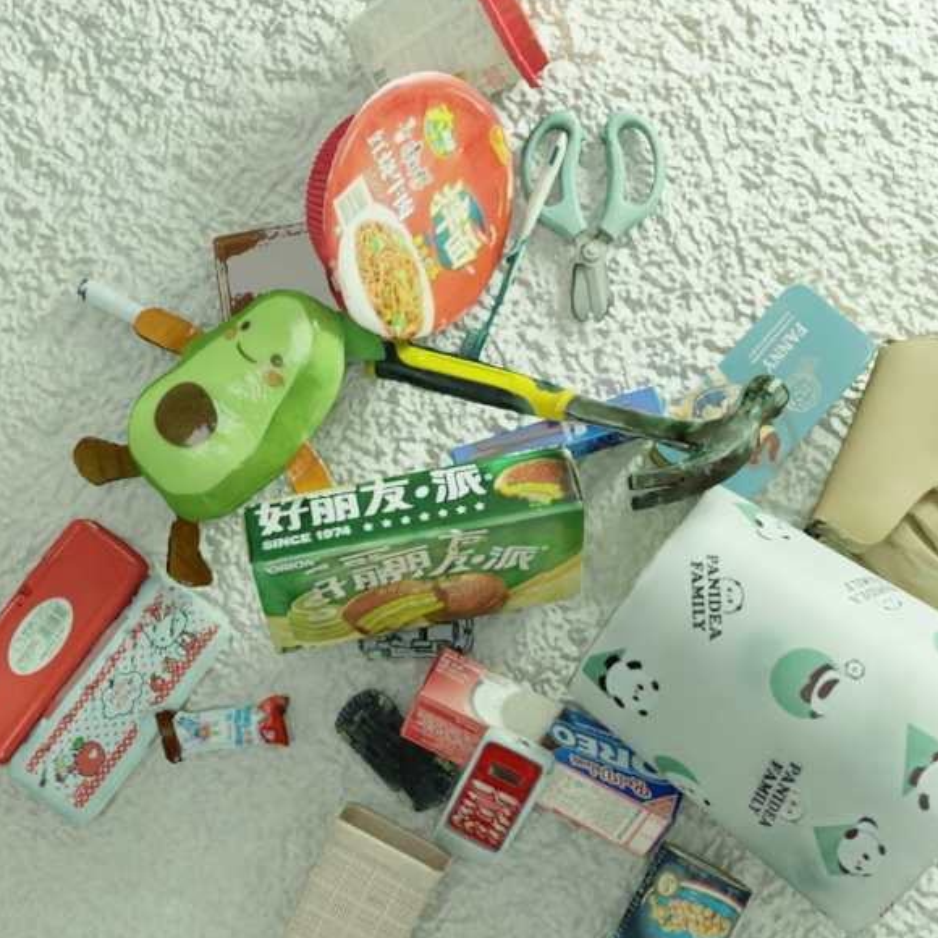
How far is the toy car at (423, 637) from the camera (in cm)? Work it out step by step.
Edges: (361, 652), (475, 634)
Real size parallel to the image plane ≈ 8.8 cm
Size in the image = √((475 − 361)² + (652 − 634)²) = 115 px
Focal length ≈ 1480 px
Depth = focal length × real size ÷ size in the image = 1480 × 8.8 ÷ 115 = 113.3 cm
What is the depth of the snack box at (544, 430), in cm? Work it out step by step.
Edges: (453, 463), (660, 397)
Real size parallel to the image plane ≈ 16.3 cm
Size in the image = √((660 − 453)² + (463 − 397)²) = 217 px
Depth = focal length × real size ÷ size in the image = 1480 × 16.3 ÷ 217 = 111.2 cm
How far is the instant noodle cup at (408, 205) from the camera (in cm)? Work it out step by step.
Edges: (411, 74), (411, 341)
Real size parallel to the image plane ≈ 19.8 cm
Size in the image = 341 − 74 = 267 px
Depth = focal length × real size ÷ size in the image = 1480 × 19.8 ÷ 267 = 109.8 cm
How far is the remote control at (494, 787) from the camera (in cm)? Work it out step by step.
Edges: (524, 739), (463, 857)
Real size parallel to the image plane ≈ 9.7 cm
Size in the image = √((524 − 463)² + (857 − 739)²) = 133 px
Depth = focal length × real size ÷ size in the image = 1480 × 9.7 ÷ 133 = 107.9 cm
